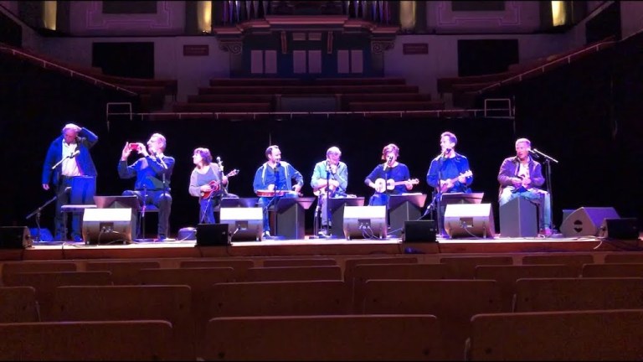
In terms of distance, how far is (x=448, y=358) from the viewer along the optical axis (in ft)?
7.48

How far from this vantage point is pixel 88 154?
7.21 m

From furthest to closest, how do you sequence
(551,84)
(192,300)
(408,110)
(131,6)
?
(131,6) > (408,110) > (551,84) > (192,300)

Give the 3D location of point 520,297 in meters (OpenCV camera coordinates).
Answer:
(0.82, 0.48, 2.50)

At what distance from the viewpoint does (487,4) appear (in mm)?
14719

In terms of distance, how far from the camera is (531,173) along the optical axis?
7.07 m

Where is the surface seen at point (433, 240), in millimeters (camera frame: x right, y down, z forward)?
(981, 518, 5359)

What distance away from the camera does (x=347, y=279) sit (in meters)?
3.44

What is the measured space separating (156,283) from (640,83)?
7.59m

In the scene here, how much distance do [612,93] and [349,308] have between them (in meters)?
7.88

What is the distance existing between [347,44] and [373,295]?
12.9 metres

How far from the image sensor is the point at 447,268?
10.5ft

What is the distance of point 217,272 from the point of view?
10.4 feet

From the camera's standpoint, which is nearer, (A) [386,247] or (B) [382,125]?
(A) [386,247]

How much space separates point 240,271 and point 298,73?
38.8 ft

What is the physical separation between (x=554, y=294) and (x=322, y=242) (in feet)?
10.6

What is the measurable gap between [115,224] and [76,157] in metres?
1.59

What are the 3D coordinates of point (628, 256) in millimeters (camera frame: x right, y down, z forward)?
(2039, 503, 4055)

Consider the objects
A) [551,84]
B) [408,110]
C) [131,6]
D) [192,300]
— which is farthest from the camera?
[131,6]

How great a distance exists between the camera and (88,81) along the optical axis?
10.3m

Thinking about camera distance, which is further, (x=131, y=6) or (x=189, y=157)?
(x=131, y=6)

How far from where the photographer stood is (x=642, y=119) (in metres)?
8.28
